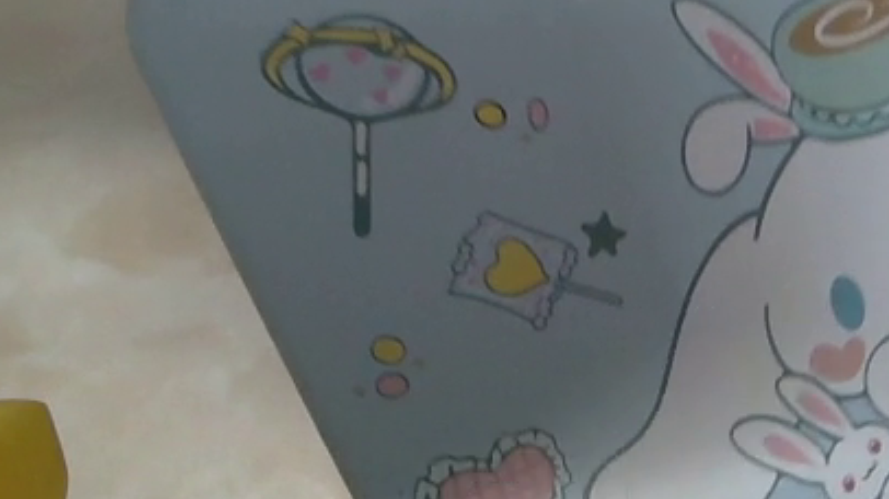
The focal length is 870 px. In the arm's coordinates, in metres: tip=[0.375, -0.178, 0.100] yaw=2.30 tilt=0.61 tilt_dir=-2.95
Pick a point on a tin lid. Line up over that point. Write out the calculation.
Tin lid: pixel (721, 44)
Going straight down, the gripper lands at: (349, 329)
Offset right in the picture ≈ 0.039 m
Offset up in the picture ≈ 0.050 m
Picture right, in the arm's axes = (cos(yaw), sin(yaw)) = (cos(2.30), sin(2.30)) = (-0.666, 0.746)
Picture up, in the arm's axes = (-sin(yaw), cos(yaw)) = (-0.746, -0.666)
Move = offset right × picture right + offset up × picture up = 0.039 × (-0.666, 0.746) + 0.050 × (-0.746, -0.666) = (-0.063, -0.004) m
Target = tip + move = (0.375, -0.178) + (-0.063, -0.004) = (0.312, -0.182) m
Distance to move = √((-0.063)² + (-0.004)²) = 0.063 m
Lined up to begin with (within 0.02 m)? 0.063 ≥ 0.02, so no
